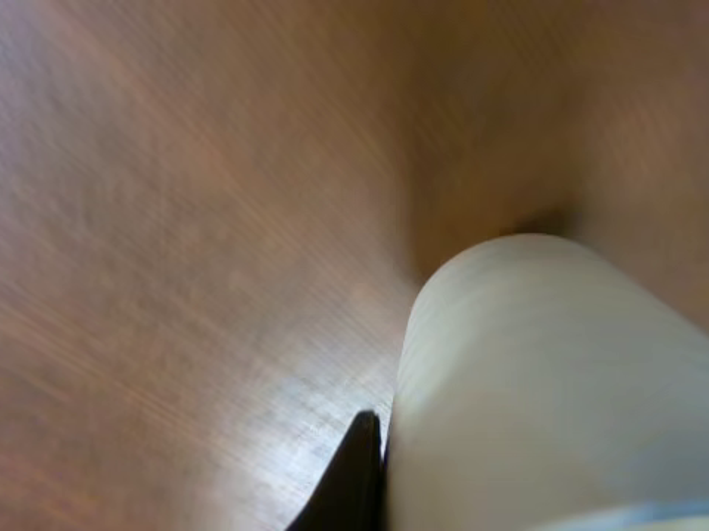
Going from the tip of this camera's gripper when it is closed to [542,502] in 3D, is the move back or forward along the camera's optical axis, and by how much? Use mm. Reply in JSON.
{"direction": "back", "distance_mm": 47}

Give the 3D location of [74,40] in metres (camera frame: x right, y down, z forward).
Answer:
(-0.059, -0.048, 0.106)

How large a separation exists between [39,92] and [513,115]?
0.11m

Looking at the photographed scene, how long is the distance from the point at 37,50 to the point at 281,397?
10.7 cm

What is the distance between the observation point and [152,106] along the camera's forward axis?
112 millimetres

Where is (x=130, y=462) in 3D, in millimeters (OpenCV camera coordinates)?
(-73, 64, 162)

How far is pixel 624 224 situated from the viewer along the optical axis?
129 millimetres

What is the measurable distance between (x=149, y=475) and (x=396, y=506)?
13.3 centimetres

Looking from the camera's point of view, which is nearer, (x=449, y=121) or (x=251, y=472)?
(x=449, y=121)

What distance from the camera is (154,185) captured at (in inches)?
4.74

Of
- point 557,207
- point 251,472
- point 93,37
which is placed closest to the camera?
point 93,37

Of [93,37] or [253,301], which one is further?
[253,301]

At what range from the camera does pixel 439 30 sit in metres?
0.11

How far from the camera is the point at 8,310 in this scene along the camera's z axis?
13.5cm

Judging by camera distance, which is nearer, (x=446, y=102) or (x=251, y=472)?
(x=446, y=102)

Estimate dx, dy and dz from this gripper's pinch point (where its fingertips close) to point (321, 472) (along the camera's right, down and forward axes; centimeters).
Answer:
(-1.8, 3.8, 7.3)

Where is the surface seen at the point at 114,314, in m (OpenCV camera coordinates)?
(-0.065, 0.014, 0.137)

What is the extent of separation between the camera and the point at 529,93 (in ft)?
0.37

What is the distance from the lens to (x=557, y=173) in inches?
4.80

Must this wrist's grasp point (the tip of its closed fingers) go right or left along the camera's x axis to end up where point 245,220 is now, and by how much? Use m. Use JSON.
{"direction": "left", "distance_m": 0.035}

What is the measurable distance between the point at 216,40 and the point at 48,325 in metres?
0.09

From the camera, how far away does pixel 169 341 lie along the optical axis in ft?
0.46

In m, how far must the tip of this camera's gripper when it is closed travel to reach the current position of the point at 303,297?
0.05

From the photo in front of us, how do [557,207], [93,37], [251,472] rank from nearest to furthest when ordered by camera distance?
[93,37] → [557,207] → [251,472]

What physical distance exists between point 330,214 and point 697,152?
0.10 m

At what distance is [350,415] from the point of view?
0.513ft

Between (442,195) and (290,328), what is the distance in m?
0.06
